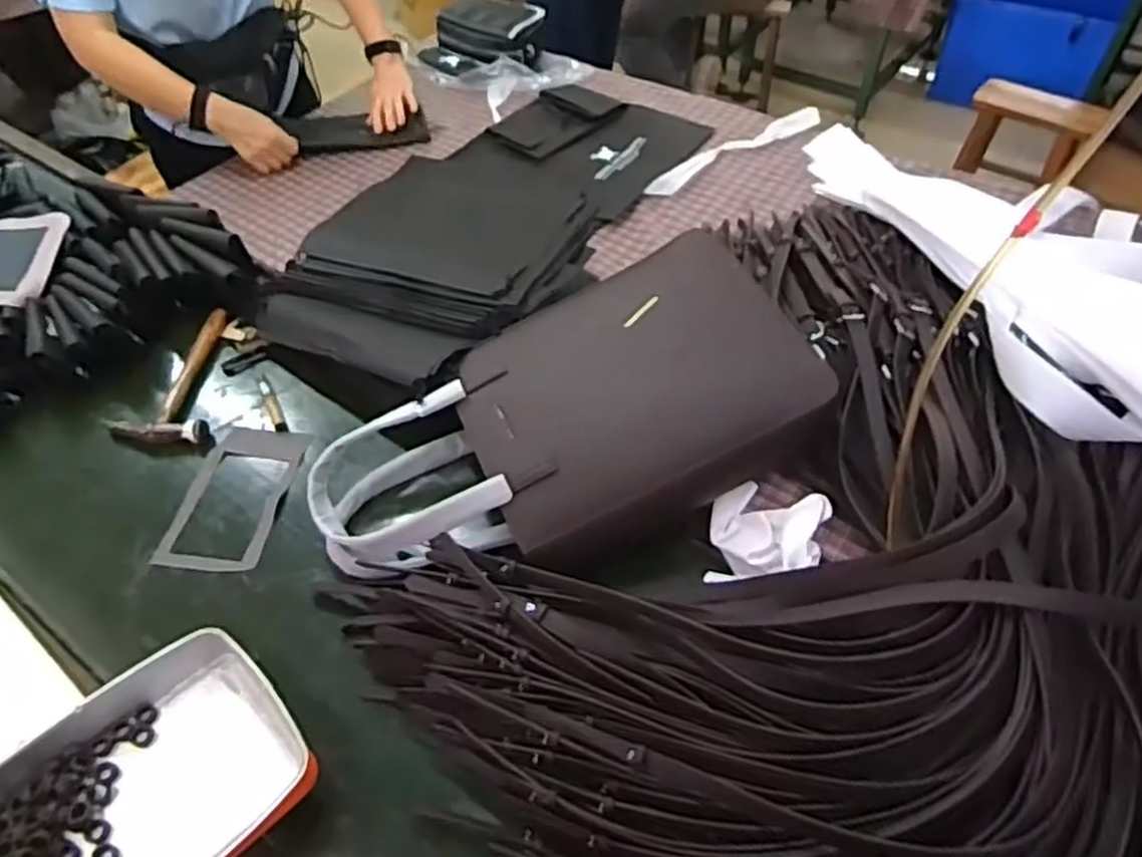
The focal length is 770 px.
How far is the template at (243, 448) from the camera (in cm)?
94.1
